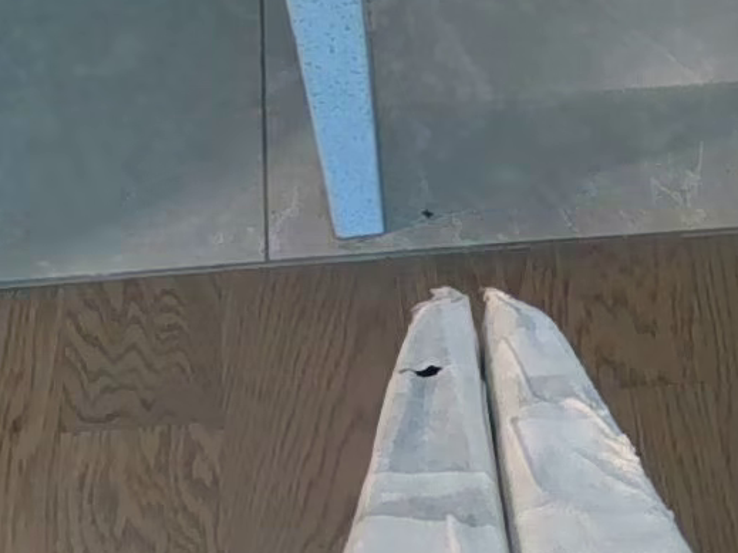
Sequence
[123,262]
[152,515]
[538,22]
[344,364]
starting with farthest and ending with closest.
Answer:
1. [538,22]
2. [123,262]
3. [344,364]
4. [152,515]

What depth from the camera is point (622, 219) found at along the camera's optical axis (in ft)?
2.610

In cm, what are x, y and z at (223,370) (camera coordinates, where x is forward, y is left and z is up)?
(75.3, 11.8, -7.8)

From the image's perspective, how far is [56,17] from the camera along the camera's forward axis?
91.7 cm

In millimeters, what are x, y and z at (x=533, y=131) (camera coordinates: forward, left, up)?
(836, -147, 126)

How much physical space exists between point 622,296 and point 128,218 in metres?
0.427

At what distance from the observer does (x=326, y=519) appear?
2.284ft

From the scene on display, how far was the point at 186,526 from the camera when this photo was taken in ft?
2.294

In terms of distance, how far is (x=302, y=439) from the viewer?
725mm

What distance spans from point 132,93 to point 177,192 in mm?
116

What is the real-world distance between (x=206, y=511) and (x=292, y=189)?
0.288m

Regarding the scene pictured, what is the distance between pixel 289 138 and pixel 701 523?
1.564 feet

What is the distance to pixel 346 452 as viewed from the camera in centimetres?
71.9

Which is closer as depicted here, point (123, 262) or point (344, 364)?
point (344, 364)

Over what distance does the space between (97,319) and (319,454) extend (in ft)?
0.726

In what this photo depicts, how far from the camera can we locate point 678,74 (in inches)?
33.63

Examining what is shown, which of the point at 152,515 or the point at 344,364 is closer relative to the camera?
the point at 152,515

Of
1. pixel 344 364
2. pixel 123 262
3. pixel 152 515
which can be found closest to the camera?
pixel 152 515

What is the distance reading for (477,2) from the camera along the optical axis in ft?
2.952

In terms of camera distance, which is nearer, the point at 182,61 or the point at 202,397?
the point at 202,397

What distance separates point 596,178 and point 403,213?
0.563 ft

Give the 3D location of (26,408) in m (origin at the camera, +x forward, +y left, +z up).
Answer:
(0.746, 0.277, -0.108)

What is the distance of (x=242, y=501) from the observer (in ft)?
2.317
